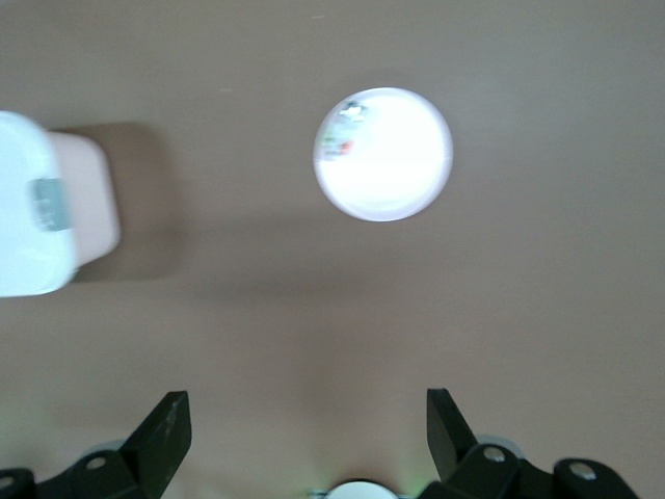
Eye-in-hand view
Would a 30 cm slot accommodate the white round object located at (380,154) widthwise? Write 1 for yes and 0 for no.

1

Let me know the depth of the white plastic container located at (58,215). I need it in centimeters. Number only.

50.8

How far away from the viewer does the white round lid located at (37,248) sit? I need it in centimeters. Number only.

52.4

